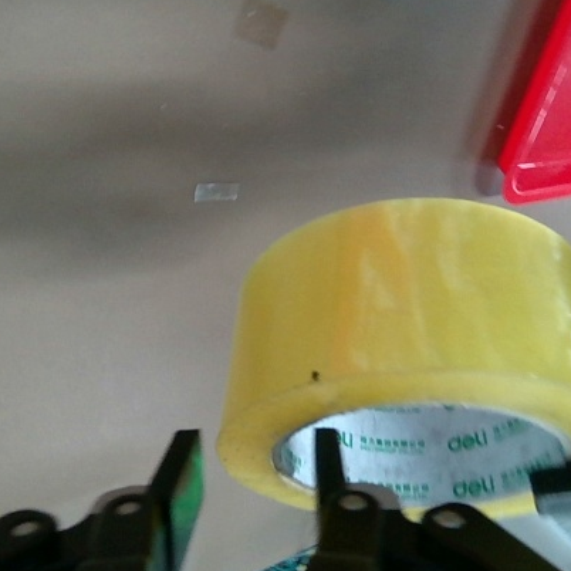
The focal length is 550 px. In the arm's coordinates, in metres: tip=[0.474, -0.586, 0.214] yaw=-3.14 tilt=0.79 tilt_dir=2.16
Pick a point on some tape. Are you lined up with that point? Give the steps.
Tape: at (428, 330)
Going straight down, the gripper lands at: (83, 146)
Error right in the image ≈ 0.059 m
Error up in the image ≈ 0.026 m (measured in the arm's xy plane; from this camera angle, the point appears below the landing spot)
Image right, in the arm's axes = (cos(yaw), sin(yaw)) = (cos(-3.14), sin(-3.14)) = (-1.000, -0.002)
Image up, in the arm's axes = (-sin(yaw), cos(yaw)) = (0.002, -1.000)
Move = error right * image right + error up * image up = 0.059 * (-1.000, -0.002) + 0.026 * (0.002, -1.000) = (-0.059, -0.026) m
Target = tip + move = (0.474, -0.586) + (-0.059, -0.026) = (0.415, -0.612) m
Length of the move = sqrt((-0.059)^2 + (-0.026)^2) = 0.064 m
Lined up (within 0.02 m)? 0.064 >= 0.02, so no
